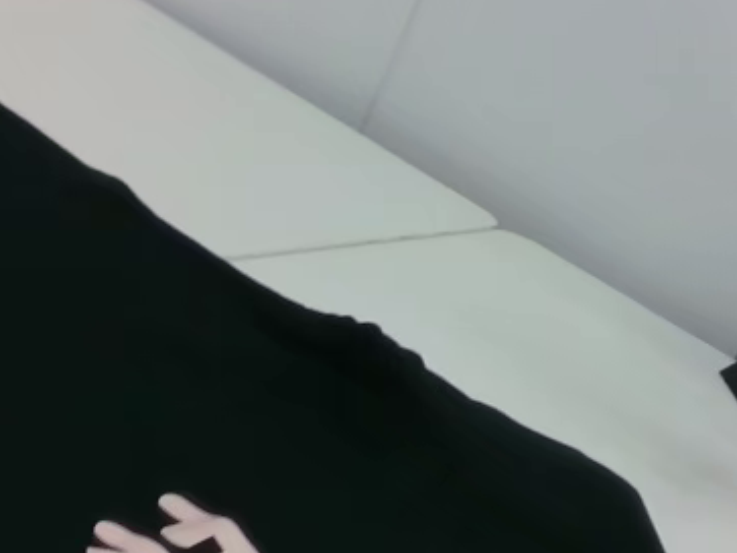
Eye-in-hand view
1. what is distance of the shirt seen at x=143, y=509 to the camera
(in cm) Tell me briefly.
Estimated at 43.6 centimetres.
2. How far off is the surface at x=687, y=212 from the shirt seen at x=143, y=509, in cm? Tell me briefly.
Looks like 61.7 centimetres.
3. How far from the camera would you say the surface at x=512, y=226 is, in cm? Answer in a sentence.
I'd say 101.6 centimetres.
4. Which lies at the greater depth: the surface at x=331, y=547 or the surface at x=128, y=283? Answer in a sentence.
My answer is the surface at x=128, y=283.
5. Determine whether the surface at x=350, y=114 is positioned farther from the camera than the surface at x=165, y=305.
yes
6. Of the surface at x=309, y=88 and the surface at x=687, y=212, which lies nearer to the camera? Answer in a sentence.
The surface at x=687, y=212 is closer to the camera.
